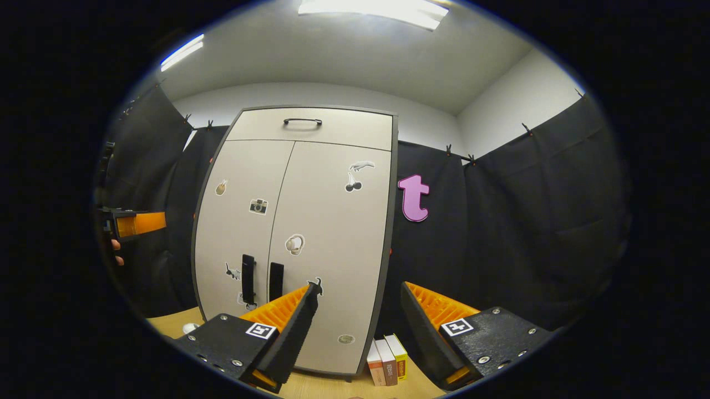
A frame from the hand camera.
The point at 250,171 lies at roughly 42 centimetres from the camera.
Of the point at 324,141 and the point at 369,314, the one with the larger depth is the point at 324,141.
Of the point at 303,257 and the point at 498,230, nearest the camera position is the point at 303,257.
The z-distance from the camera to the point at 317,197 is 41 centimetres.
Measured from the camera, the point at 239,101 is 133 centimetres away.
The Euclidean distance from the point at 324,141 to the point at 239,101 measures 187 centimetres.
The distance from the point at 250,171 to the point at 303,257 is 30 centimetres.
